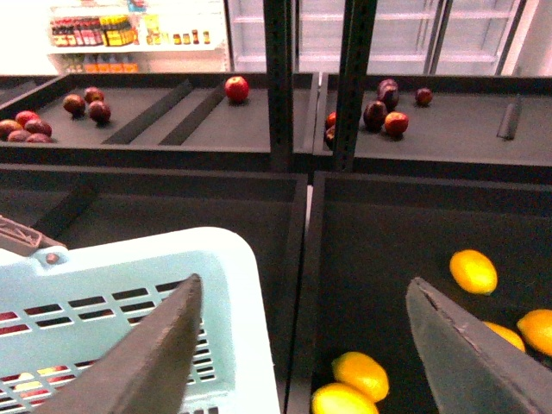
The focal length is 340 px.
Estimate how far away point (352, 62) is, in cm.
68.8
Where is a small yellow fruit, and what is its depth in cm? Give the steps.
Location: (355, 370)
Edge pixels: (354, 388), (371, 358)
Size in pixels = √((371 − 354)² + (388 − 358)²) = 34 px
True size ≈ 4.9 cm
Distance from the camera = focal length × true size / size in pixels = 340 × 4.9 / 34 = 49.0 cm
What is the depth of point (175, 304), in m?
0.083
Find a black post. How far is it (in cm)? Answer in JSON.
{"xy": [359, 17], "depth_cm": 63.3}
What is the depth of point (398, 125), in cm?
112.0
